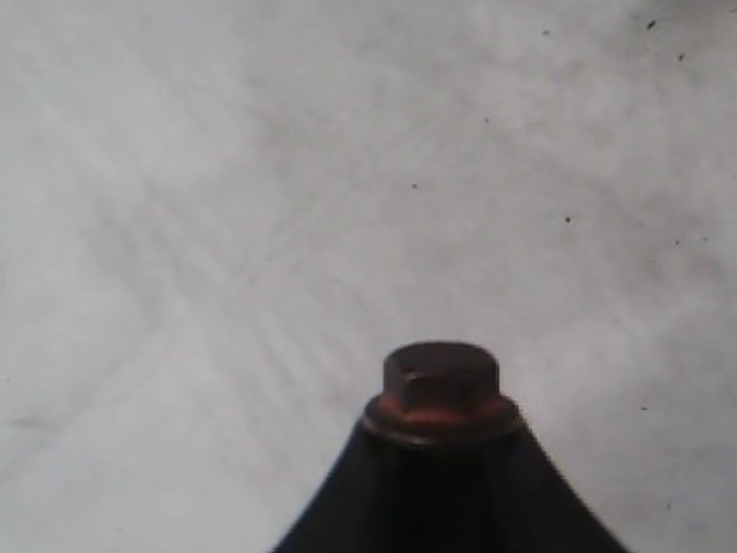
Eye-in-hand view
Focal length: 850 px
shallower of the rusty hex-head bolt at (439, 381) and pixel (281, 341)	The rusty hex-head bolt at (439, 381).
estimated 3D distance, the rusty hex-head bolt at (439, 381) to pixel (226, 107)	16.5 cm.
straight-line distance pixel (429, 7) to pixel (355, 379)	11.0 cm.
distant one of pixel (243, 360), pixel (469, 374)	Pixel (243, 360).
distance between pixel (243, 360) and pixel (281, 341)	1.2 cm.
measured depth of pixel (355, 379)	23.7 cm.
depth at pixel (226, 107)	25.1 cm.
